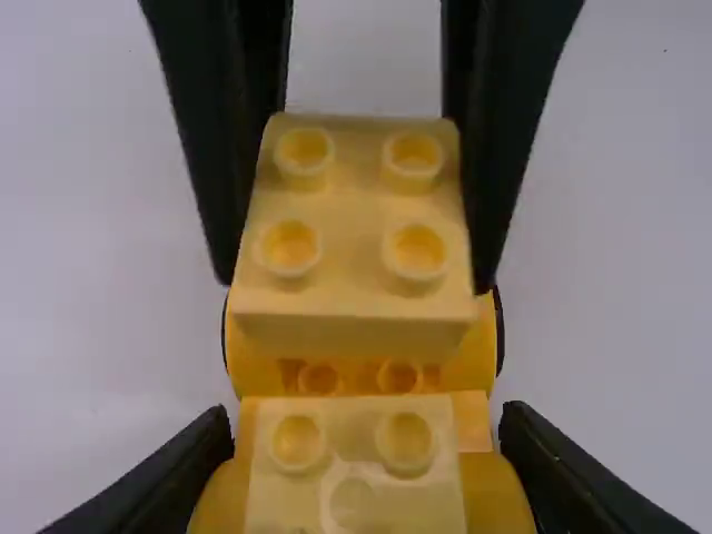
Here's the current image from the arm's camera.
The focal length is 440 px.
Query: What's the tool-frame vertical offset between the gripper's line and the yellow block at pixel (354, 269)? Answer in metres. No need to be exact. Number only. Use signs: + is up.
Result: 0.05
